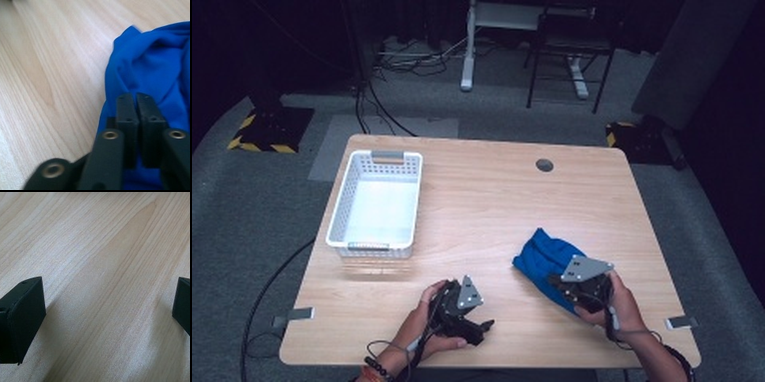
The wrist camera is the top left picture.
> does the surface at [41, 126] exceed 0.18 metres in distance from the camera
Nope
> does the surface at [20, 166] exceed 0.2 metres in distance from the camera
Nope
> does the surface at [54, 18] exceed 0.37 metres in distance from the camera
Nope
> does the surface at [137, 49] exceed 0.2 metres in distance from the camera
Nope
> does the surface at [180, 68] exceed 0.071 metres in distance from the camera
Yep
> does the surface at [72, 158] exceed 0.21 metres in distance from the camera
Nope
